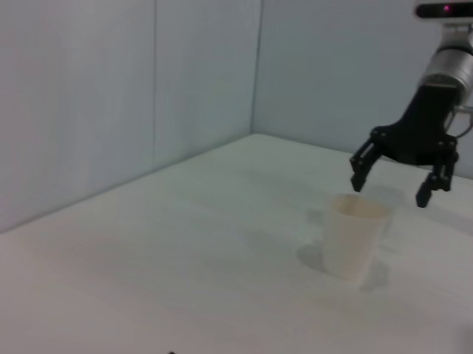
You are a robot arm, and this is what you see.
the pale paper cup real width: 6.1 cm
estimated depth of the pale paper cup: 49.4 cm
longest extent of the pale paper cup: 9.9 cm
